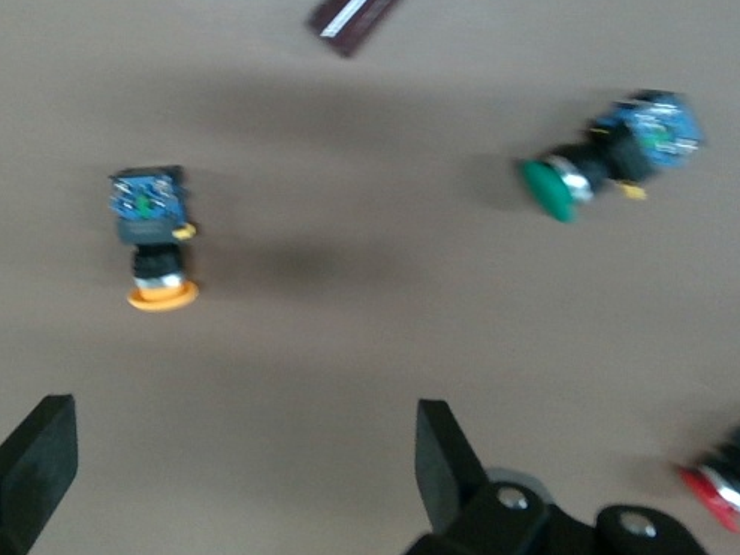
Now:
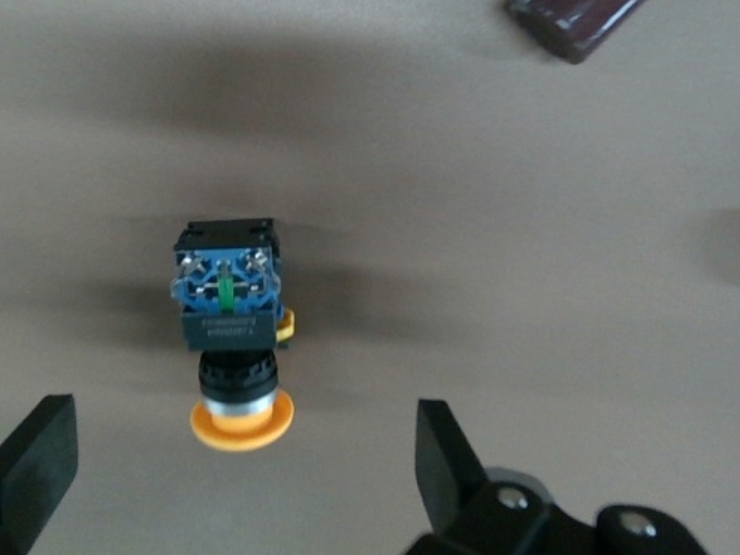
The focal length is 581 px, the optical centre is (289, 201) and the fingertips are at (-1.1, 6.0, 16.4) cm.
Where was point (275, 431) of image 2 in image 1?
[184, 300]
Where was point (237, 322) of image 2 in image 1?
[149, 225]
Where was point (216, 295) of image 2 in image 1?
[135, 207]
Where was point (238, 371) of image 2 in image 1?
[153, 258]
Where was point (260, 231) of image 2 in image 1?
[167, 169]
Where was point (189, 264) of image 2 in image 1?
[118, 187]
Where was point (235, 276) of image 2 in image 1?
[146, 194]
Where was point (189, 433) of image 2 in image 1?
[131, 310]
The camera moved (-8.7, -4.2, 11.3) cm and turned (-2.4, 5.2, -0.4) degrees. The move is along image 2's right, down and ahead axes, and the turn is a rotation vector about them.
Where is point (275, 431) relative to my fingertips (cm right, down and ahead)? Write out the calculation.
In image 1: (184, 300)
Lens distortion: small
Without the rotation = (184, 300) rotated by (2.4, -5.2, 0.4) degrees = (129, 276)
Disparity in y = 276 - 431 = -155 px
Pixels from centre = 276 - 201 = 75 px
Depth = (focal length * move down - pixels from centre * move ahead) / disparity = (581 * (-4.2) - 75 * 11.3) / (-155) = (-2440.2 - 847.5) / (-155) = -3287.7 / (-155) = 21.2 cm
Right of the camera = (x - centre x) * depth / focal length = (275 - 289) * 21.2 / 581 = -0.5 cm
Down from the camera = (y - centre y) * depth / focal length = (431 - 201) * 21.2 / 581 = 8.4 cm
Offset = (right, down, depth) - fingertips = (-0.5, 8.4, 21.2) - (-1.1, 6.0, 16.4) = (0.6, 2.4, 4.8) cm
Between the fingers? no
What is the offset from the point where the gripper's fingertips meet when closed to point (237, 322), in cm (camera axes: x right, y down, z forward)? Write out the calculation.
In image 1: (149, 225)
Lens distortion: small
Without the rotation = (149, 225) rotated by (2.4, -5.2, 0.4) degrees = (92, 200)
Disparity in x = 92 - 237 = -145 px
Pixels from centre = 92 - 289 = -197 px
Depth = (focal length * move right - pixels from centre * move ahead) / disparity = (581 * (-8.7) - (-197) * 11.3) / (-145) = (-5054.7 - (-2226.1)) / (-145) = -2828.6 / (-145) = 19.5 cm
Right of the camera = (x - centre x) * depth / focal length = (237 - 289) * 19.5 / 581 = -1.7 cm
Down from the camera = (y - centre y) * depth / focal length = (322 - 201) * 19.5 / 581 = 4.1 cm
Offset = (right, down, depth) - fingertips = (-1.7, 4.1, 19.5) - (-1.1, 6.0, 16.4) = (-0.6, -1.9, 3.1) cm
Between the fingers? no
